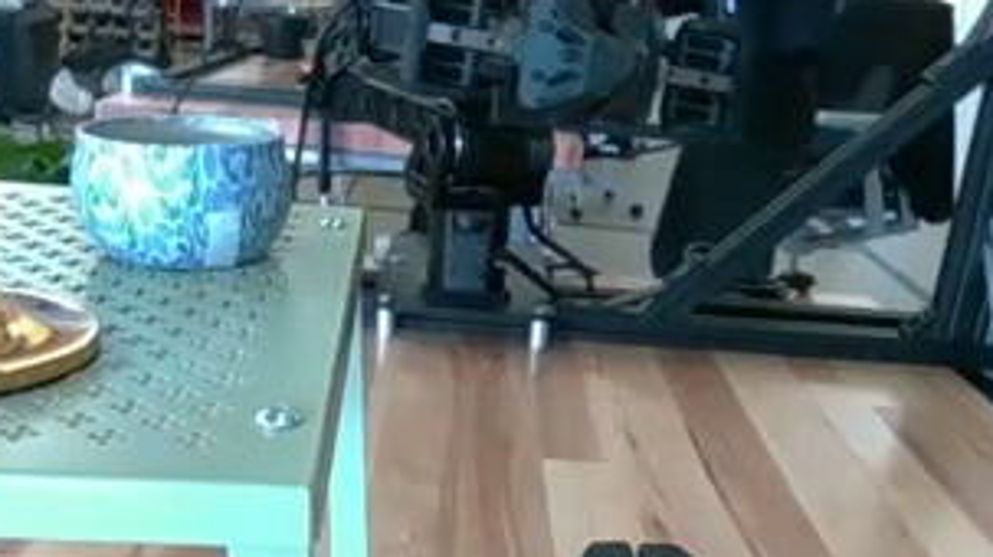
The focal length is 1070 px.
Turning the photo upside down by spinning it 180 degrees, on which side would the round patterned cup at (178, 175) appear, left or right?
right

If a pan meant to centre the round patterned cup went the wrong way, which edge of the view would the round patterned cup drift toward, right or left?
left

